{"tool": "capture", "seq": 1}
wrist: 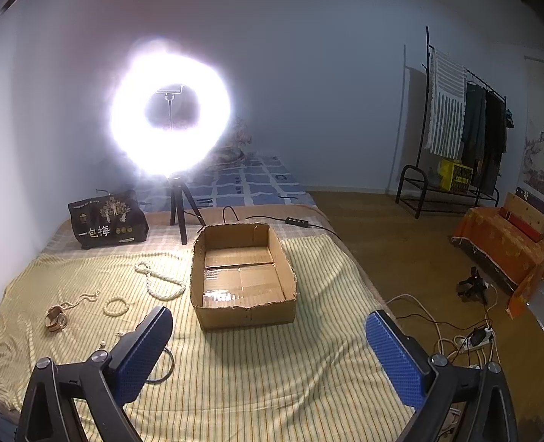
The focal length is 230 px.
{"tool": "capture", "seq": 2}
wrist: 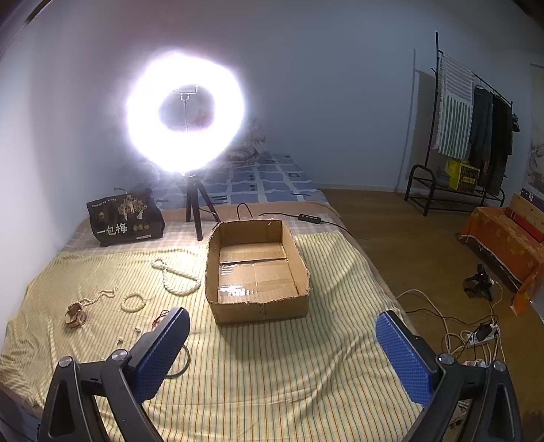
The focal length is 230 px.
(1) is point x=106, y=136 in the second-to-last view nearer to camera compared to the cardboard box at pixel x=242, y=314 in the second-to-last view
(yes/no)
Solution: no
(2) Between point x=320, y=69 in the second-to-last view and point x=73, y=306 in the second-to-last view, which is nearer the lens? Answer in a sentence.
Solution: It looks like point x=73, y=306 in the second-to-last view is nearer.
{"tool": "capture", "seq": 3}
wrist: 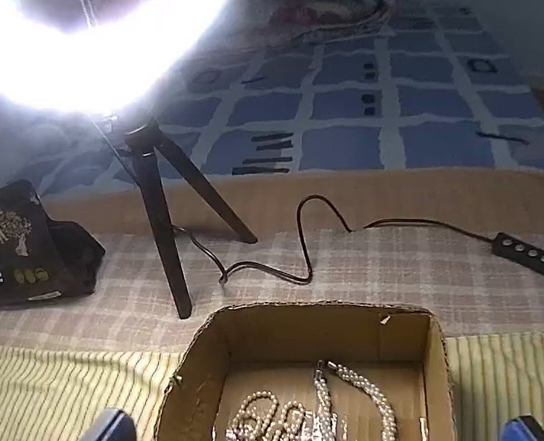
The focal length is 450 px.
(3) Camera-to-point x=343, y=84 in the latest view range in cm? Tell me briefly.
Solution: About 81.2 cm.
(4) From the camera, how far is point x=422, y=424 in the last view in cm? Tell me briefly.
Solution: 27.5 cm.
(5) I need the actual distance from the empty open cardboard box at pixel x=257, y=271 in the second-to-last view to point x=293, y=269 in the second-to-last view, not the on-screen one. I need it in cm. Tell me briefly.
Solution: roughly 7.8 cm
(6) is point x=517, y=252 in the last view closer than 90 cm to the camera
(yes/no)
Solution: yes
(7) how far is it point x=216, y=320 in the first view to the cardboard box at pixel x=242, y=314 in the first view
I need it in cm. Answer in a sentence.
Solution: I'd say 4.4 cm.
